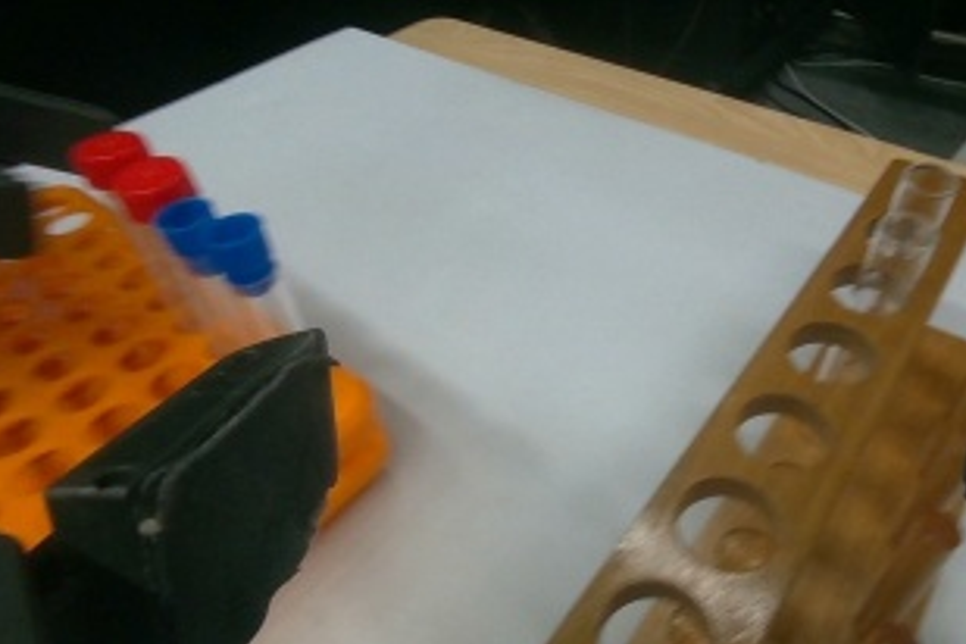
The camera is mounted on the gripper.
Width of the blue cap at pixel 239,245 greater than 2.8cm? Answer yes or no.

no

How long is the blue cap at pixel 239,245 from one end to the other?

About 2.2cm.

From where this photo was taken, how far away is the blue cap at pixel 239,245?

About 17.8cm.

